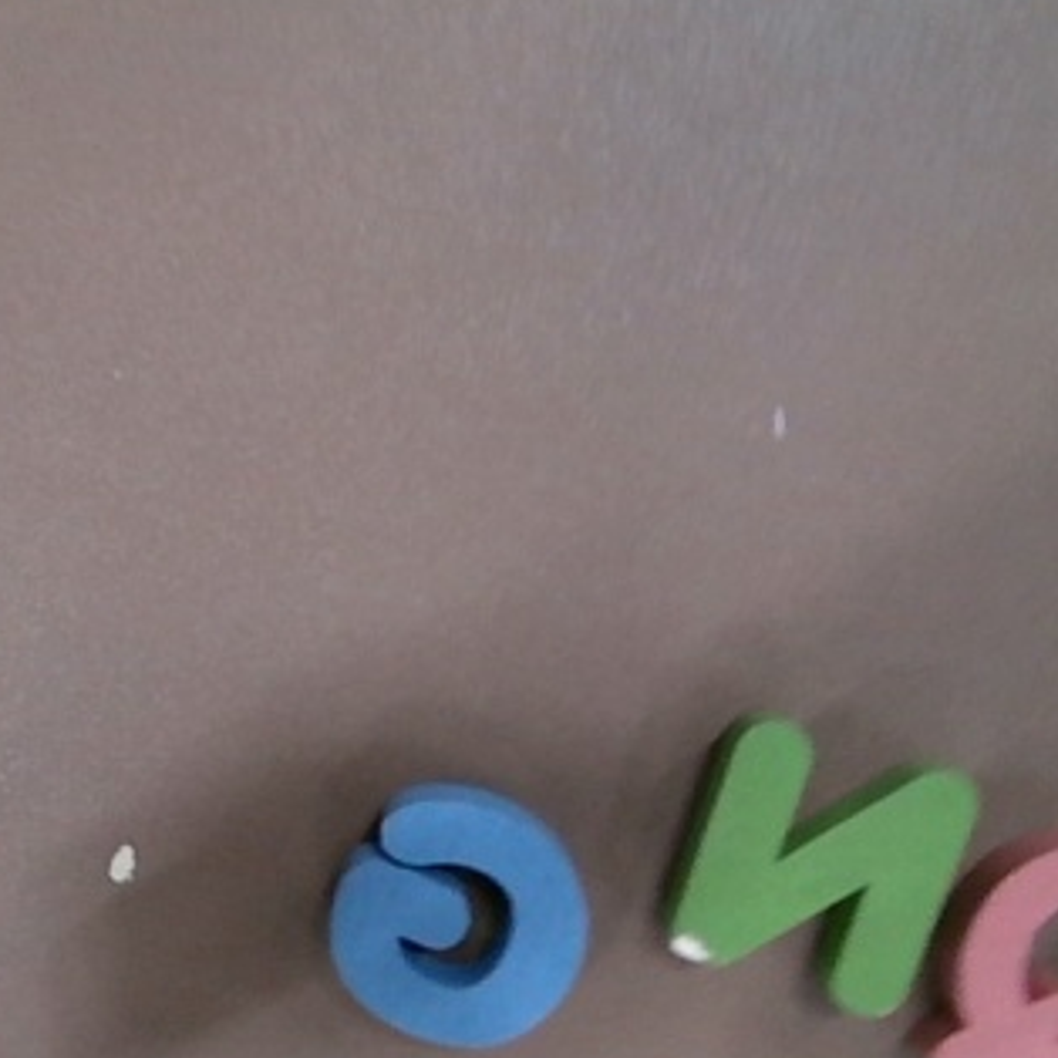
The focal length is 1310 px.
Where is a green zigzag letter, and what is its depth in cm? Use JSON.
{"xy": [874, 867], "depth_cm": 15.6}
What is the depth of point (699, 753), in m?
0.164
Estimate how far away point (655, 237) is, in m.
0.155
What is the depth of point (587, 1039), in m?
0.172
